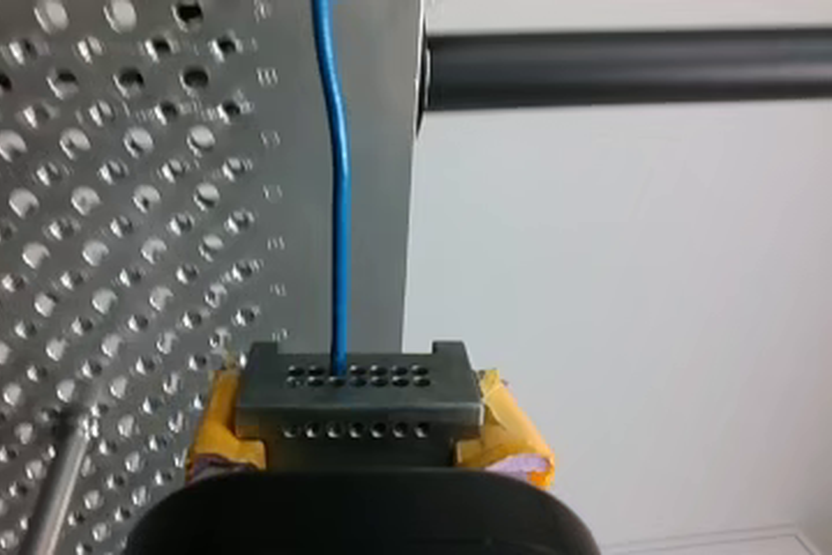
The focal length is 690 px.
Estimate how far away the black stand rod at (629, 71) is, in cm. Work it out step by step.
True size ≈ 2.6 cm
Opposite edges: (629, 32), (630, 101)
Apparent size = √((630 − 629)² + (101 − 32)²) = 69 px
Distance from the camera = focal length × true size / apparent size = 690 × 2.6 / 69 = 26.0 cm
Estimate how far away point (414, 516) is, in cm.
7.8
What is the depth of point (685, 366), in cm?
115.5
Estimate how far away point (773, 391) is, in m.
1.217
